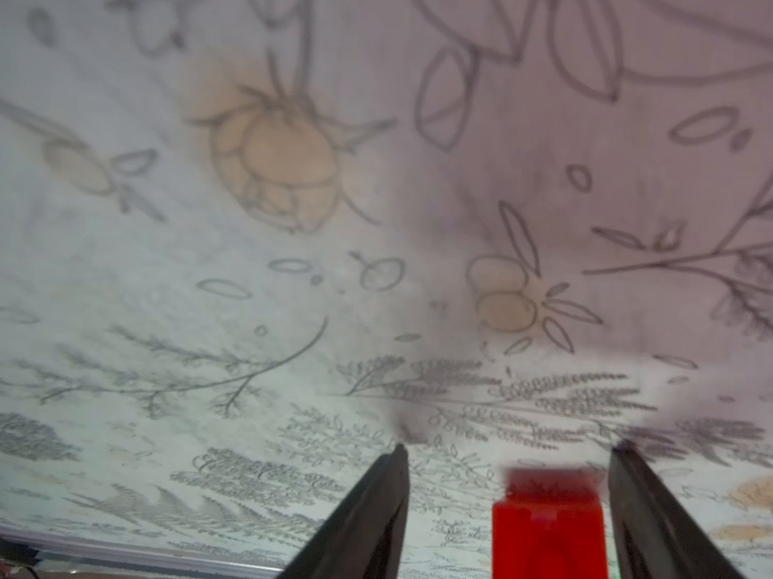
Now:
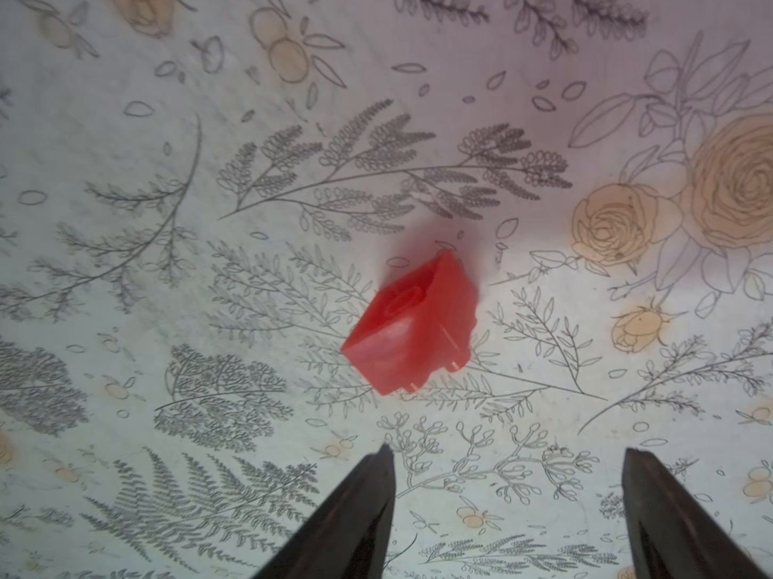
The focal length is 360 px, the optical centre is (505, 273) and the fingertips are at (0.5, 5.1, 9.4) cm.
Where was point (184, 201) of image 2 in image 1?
[271, 372]
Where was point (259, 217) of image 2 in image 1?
[375, 405]
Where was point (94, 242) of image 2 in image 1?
[115, 368]
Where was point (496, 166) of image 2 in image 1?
[706, 441]
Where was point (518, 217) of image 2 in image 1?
[695, 469]
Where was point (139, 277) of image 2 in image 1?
[179, 403]
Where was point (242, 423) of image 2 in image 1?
[280, 495]
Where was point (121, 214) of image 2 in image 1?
[164, 359]
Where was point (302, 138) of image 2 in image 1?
[476, 371]
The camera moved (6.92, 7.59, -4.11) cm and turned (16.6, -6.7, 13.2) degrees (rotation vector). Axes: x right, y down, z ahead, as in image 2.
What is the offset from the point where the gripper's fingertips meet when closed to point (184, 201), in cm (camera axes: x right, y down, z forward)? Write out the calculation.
Same point in image 1: (271, 372)
Lens distortion: small
Without the rotation = (271, 372) rotated by (-16.6, 6.7, -13.2) degrees = (339, 539)
Shift in y = 539 − 201 = 338 px
Pixels from centre = 539 − 273 = 266 px
Depth = (focal length × move down − pixels from centre × move ahead) / shift = (360 × 7.59 − 266 × (-4.11)) / 338 = (2732.4 − (-1093.26)) / 338 = 3825.66 / 338 = 11.3 cm
Right of the camera ≈ -10.1 cm
Down from the camera ≈ -2.1 cm
Offset = (right, down, depth) − fingertips = (-10.1, -2.1, 11.3) − (0.5, 5.1, 9.4) = (-10.6, -7.2, 1.9) cm
Between the fingers? no
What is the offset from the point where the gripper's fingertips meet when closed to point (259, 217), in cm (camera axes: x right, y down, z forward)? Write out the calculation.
Same point in image 1: (375, 405)
Lens distortion: small
Without the rotation = (375, 405) rotated by (-16.6, 6.7, -13.2) degrees = (453, 561)
Shift in y = 561 − 217 = 344 px
Pixels from centre = 561 − 273 = 288 px
Depth = (focal length × move down − pixels from centre × move ahead) / shift = (360 × 7.59 − 288 × (-4.11)) / 344 = (2732.4 − (-1183.68)) / 344 = 3916.08 / 344 = 11.4 cm
Right of the camera ≈ -7.8 cm
Down from the camera ≈ -1.6 cm
Offset = (right, down, depth) − fingertips = (-7.8, -1.6, 11.4) − (0.5, 5.1, 9.4) = (-8.3, -6.7, 2.0) cm
Between the fingers? no
